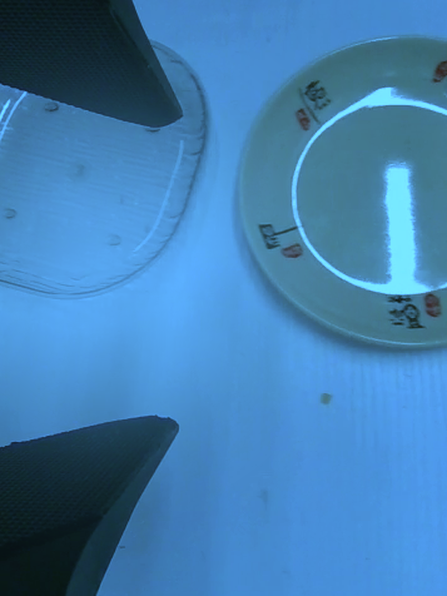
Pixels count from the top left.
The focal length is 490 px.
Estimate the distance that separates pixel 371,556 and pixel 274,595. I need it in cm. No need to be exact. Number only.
5

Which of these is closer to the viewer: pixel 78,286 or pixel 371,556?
pixel 371,556

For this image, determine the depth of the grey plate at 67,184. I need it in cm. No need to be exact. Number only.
27

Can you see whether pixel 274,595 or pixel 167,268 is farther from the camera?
pixel 167,268

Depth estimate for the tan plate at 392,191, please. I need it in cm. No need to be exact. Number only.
24

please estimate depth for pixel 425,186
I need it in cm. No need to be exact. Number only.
24

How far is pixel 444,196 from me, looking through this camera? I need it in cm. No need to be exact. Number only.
23

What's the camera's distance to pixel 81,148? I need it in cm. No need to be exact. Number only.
27

